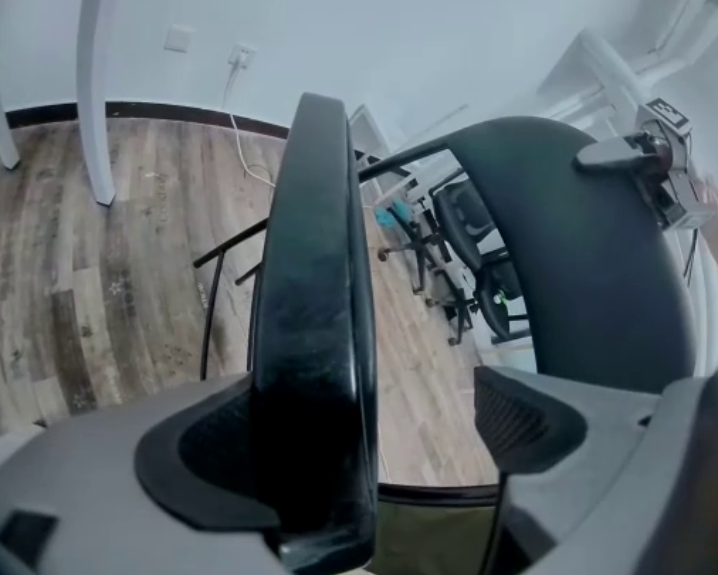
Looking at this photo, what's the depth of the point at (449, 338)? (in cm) 167.1
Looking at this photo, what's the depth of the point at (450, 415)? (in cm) 139.1
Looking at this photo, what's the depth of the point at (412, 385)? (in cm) 121.6
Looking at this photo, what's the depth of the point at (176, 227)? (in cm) 61.1
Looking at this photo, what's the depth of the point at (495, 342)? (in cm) 221.0
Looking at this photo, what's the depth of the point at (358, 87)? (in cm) 86.8
